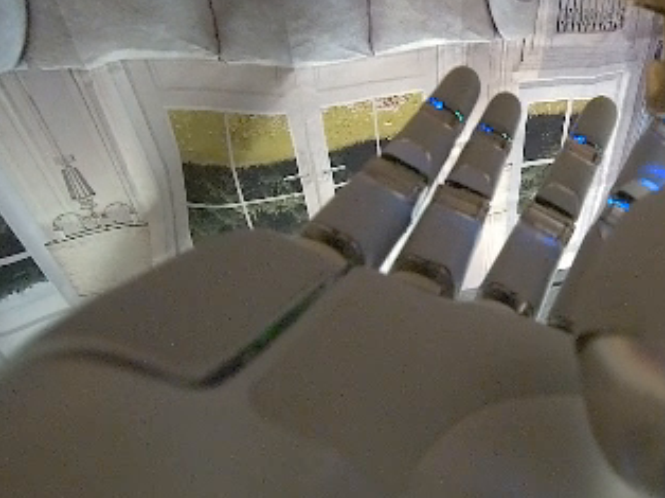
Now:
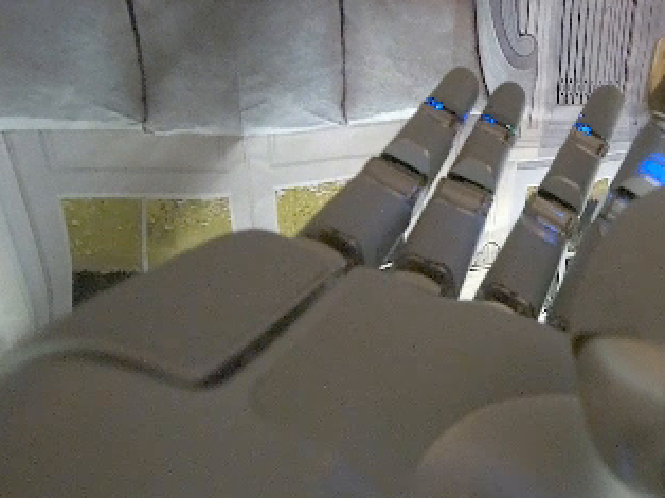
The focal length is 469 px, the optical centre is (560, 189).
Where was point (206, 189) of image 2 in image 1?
[269, 108]
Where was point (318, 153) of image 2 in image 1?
[353, 79]
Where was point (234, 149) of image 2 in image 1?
[288, 77]
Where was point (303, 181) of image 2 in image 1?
[342, 101]
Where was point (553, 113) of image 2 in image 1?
[554, 40]
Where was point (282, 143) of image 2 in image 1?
[324, 72]
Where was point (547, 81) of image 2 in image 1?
[548, 12]
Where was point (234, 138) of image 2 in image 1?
[287, 69]
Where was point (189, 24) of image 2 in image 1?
out of view
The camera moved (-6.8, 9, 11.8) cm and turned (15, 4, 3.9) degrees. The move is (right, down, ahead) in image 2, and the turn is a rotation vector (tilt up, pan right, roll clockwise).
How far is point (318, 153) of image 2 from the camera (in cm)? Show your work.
In image 1: (353, 79)
Lens distortion: small, but non-square pixels can throw off triangulation
Depth ≈ 53.6 cm
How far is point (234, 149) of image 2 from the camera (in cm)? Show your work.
In image 1: (288, 77)
Lens distortion: small, but non-square pixels can throw off triangulation
Depth ≈ 48.4 cm
